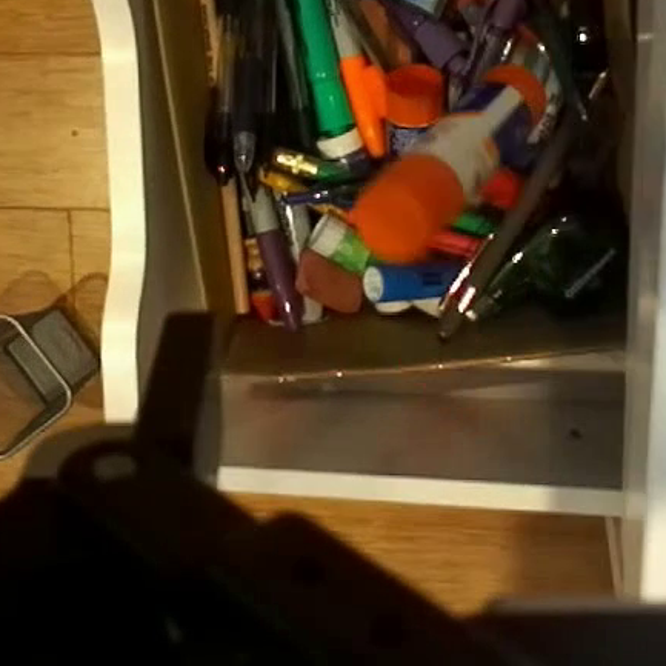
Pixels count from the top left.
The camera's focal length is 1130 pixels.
**Question:** Can you tell how far the drawer at [374, 417] is from the camera? Answer in cm.
**Answer:** 58.3 cm

**Question:** To pick up the glue stick at [408, 205], how wide is it across? Answer in cm.
**Answer:** 3.7 cm

**Question:** Judging from the image, how far is the glue stick at [408, 205] from the drawer at [374, 417]? Answer in cm.
**Answer:** 11.6 cm

**Question:** What size is the glue stick at [408, 205] along its longest edge? Answer in cm.
**Answer:** 11.2 cm

